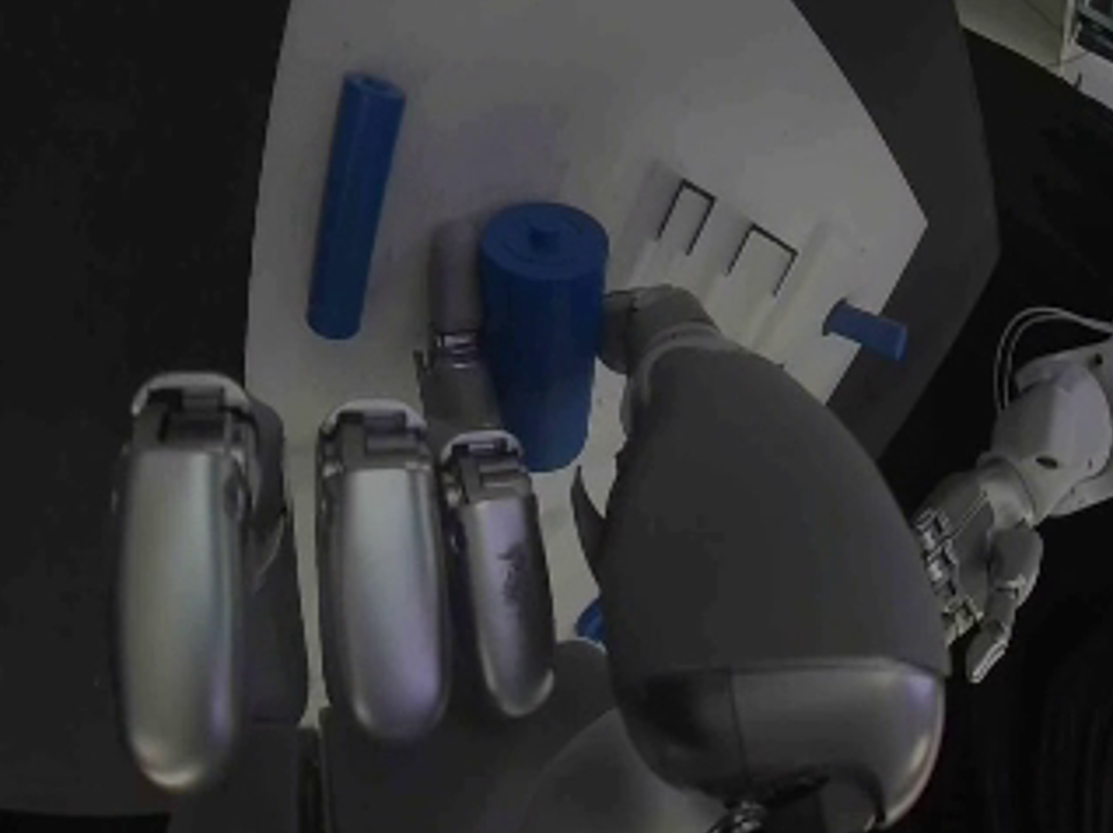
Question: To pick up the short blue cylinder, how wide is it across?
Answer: I'd say 0.031 meters.

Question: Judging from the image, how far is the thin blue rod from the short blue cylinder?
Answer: Somewhere around 0.050 meters.

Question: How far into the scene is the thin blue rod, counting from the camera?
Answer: Approximately 0.096 meters.

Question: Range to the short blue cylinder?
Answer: 0.114 meters or so.

